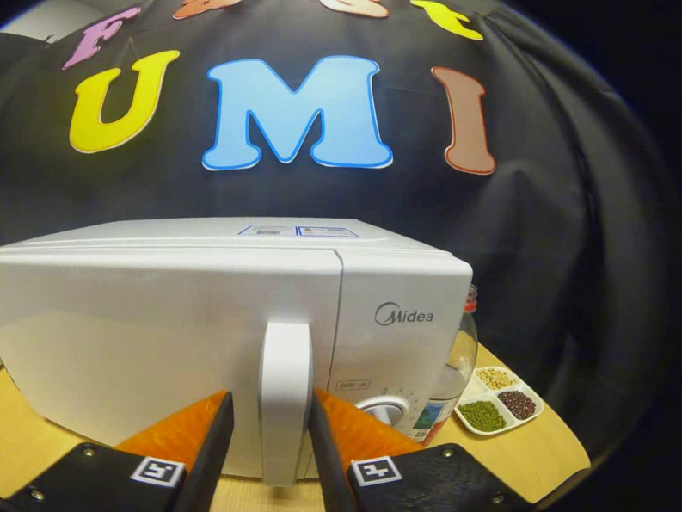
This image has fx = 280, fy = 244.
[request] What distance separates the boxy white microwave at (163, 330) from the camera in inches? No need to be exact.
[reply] The boxy white microwave at (163, 330) sits about 4 inches away.
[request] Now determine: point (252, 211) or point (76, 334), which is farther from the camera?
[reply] Point (252, 211) sits farther back.
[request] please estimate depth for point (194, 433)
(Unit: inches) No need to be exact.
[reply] It's about 3 inches away.
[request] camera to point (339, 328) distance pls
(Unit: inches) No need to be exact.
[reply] It's 5 inches away.
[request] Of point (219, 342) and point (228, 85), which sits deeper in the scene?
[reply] The farther one is point (228, 85).
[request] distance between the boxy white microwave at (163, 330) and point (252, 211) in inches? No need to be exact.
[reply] About 16 inches.
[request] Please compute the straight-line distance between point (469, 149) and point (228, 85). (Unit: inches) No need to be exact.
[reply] Around 19 inches.
